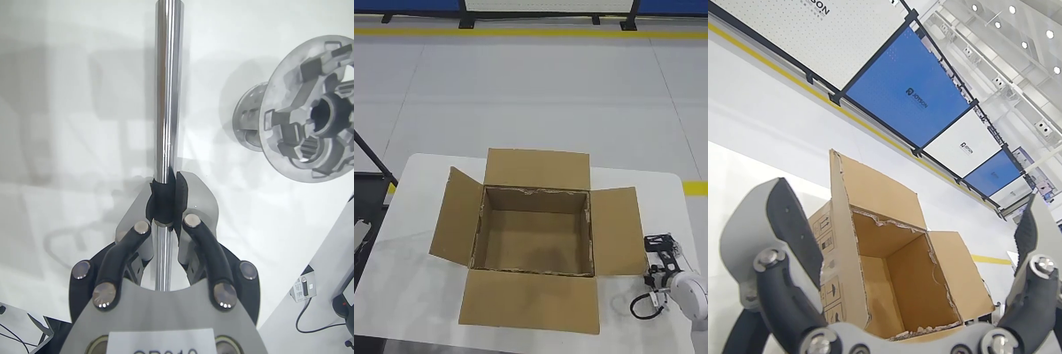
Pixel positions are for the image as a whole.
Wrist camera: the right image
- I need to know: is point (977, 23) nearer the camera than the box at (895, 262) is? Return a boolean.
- false
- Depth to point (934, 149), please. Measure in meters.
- I'd say 3.569 m.
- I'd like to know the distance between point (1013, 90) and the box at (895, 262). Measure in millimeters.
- Straight line: 6928 mm.
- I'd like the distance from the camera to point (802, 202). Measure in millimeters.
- Looks like 610 mm.
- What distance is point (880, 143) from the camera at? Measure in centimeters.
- Looks like 285.1 cm.
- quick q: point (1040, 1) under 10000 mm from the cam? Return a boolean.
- true
